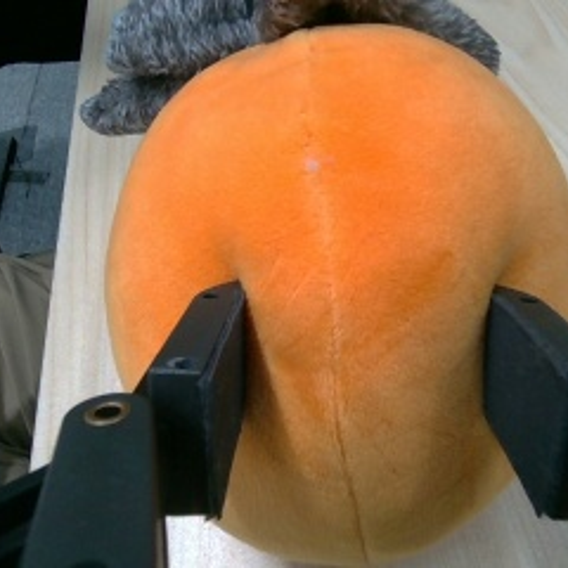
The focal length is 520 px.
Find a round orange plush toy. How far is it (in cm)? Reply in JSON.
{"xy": [349, 183], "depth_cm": 8.3}
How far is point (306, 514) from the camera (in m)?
0.089
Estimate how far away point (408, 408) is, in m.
0.084
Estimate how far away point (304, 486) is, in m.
0.087
